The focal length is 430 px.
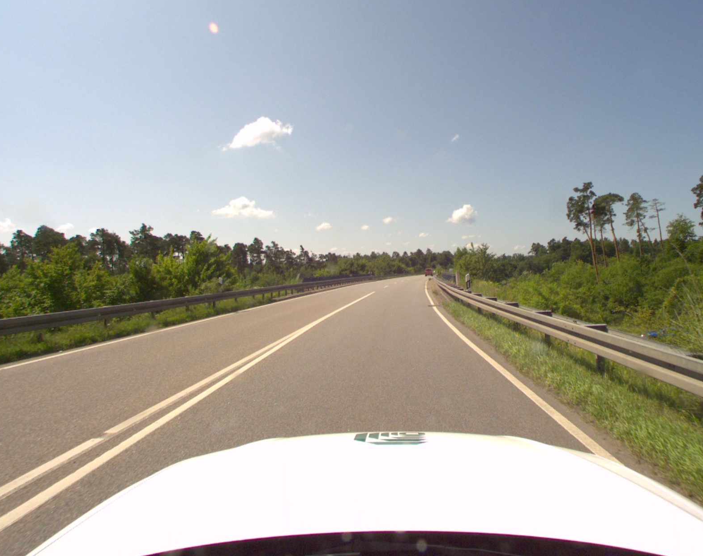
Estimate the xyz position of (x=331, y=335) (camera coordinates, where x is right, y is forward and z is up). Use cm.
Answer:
(-44, 1033, -134)

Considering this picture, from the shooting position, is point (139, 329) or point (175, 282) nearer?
point (139, 329)

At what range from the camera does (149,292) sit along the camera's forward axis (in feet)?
74.0

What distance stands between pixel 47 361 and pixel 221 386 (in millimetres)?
4429

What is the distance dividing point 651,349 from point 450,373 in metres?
2.80

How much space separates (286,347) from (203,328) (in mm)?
4549

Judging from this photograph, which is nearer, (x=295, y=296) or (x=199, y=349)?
(x=199, y=349)

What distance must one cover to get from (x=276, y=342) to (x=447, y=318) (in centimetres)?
612

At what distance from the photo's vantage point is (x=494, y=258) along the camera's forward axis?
231ft

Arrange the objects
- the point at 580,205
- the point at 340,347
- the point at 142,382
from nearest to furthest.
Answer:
the point at 142,382
the point at 340,347
the point at 580,205

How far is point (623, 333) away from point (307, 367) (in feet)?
14.8

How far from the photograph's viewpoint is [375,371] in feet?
21.8

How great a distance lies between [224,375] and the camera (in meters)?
6.63

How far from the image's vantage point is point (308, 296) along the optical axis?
1069 inches

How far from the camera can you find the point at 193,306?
1660cm

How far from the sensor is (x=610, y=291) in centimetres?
6148

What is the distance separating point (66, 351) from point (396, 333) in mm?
6990

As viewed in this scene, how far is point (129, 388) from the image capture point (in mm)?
6101

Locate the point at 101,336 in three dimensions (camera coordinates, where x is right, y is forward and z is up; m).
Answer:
(-5.79, 10.65, -1.33)

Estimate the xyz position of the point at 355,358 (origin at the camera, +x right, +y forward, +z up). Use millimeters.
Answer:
(96, 7631, -1383)

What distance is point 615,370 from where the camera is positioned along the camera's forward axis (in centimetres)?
552

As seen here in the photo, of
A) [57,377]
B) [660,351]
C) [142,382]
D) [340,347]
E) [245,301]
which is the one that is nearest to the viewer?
[660,351]

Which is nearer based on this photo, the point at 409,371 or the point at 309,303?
the point at 409,371
